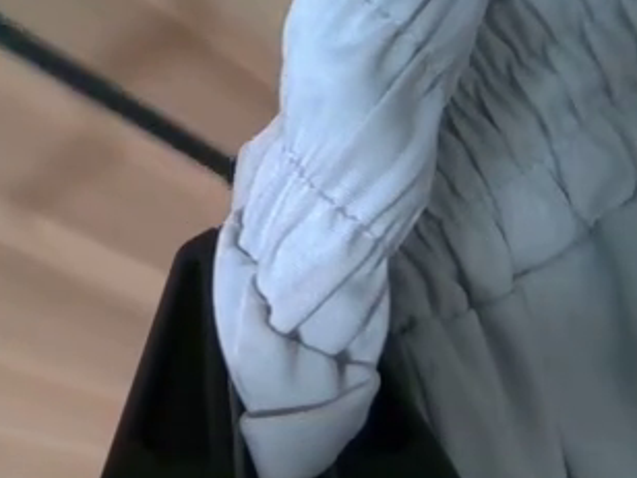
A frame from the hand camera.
Q1. What's the z-distance of pixel column 79, row 462 from the camera in centimeters? Number only.
A1. 114.9

Q2. Compute the depth of pixel column 23, row 187 in camera coordinates. Report lengths in centimeters. Number only.
A2. 77.7

Q3. i need the depth for pixel column 7, row 87
Report lengths in centimeters. Number only.
A3. 71.6

Q4. From the viewpoint of this shot, is pixel column 3, row 460 under 160 cm away?
A4. yes

Q5. camera to pixel column 139, row 79 distance pls
Report lengths in centimeters. Number only.
A5. 75.3

Q6. Distance of pixel column 141, row 79 from the lens in centimeters? Number only.
A6. 75.4

Q7. Let me know the depth of pixel column 205, row 94. Report lengths in centimeters. Number only.
A7. 80.1

Q8. Can you measure pixel column 7, row 87 to pixel column 139, row 79 in centimeters? Number only.
A8. 14.7

